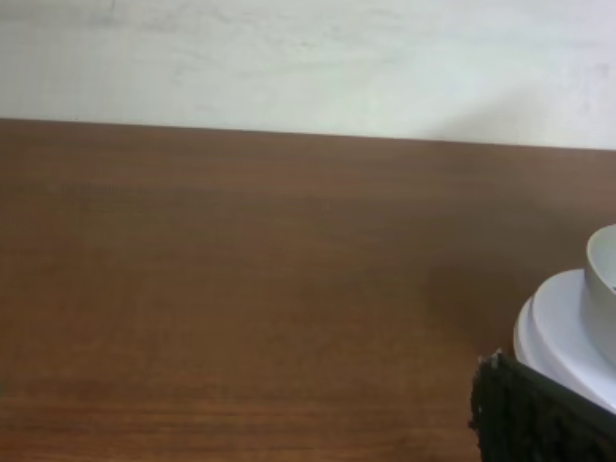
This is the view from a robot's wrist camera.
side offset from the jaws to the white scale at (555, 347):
17 cm to the right
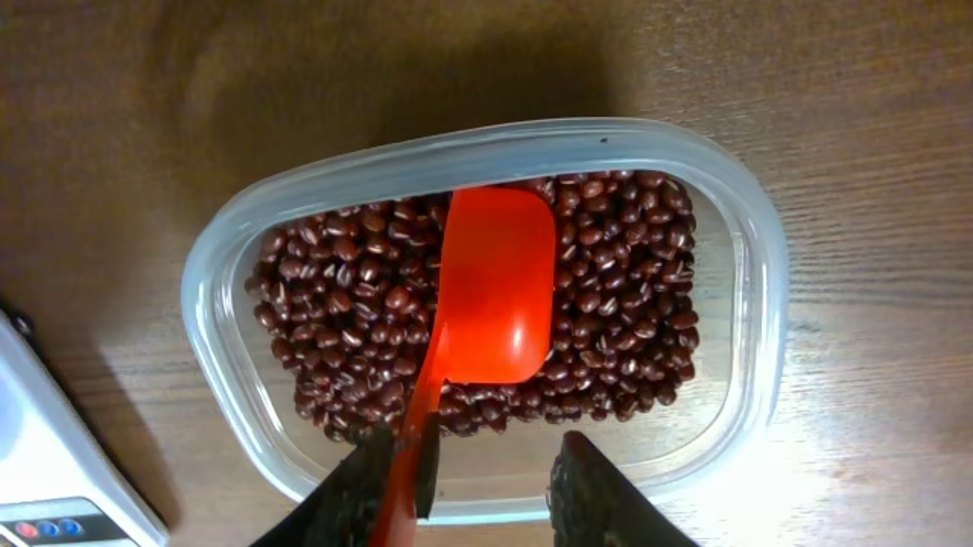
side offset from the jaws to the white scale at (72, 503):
21 cm to the left
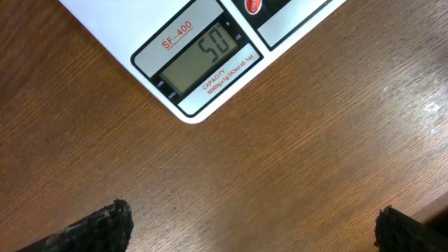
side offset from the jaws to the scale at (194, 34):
4 cm to the left
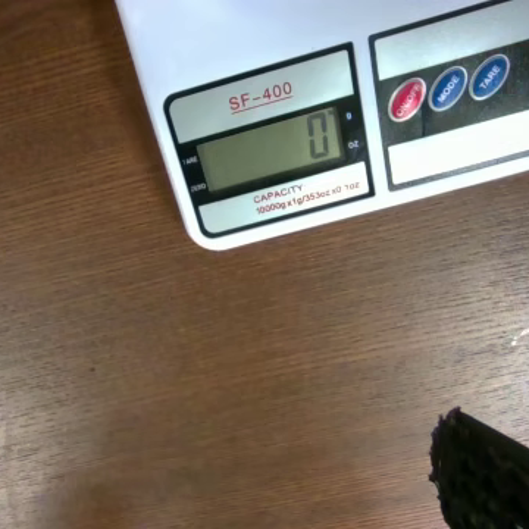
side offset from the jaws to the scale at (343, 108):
5 cm to the right
